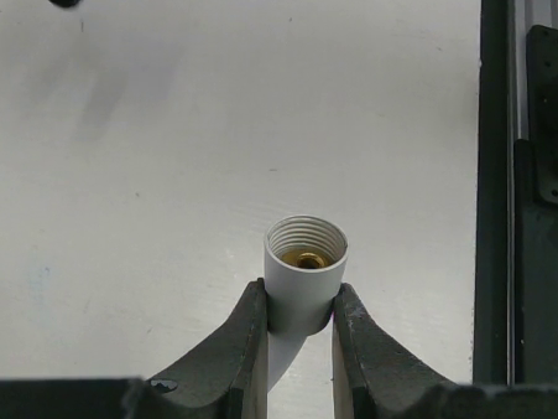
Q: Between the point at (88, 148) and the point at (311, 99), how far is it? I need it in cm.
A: Around 17.9 centimeters, point to point.
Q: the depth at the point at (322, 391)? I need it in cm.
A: Its depth is about 31.4 centimeters.
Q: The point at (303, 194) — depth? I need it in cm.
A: I'd estimate 37.4 centimeters.
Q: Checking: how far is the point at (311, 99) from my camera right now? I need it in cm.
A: 41.3 centimeters from the camera.
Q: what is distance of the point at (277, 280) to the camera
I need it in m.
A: Around 0.130 meters.
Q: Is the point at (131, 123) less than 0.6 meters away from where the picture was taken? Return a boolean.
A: true
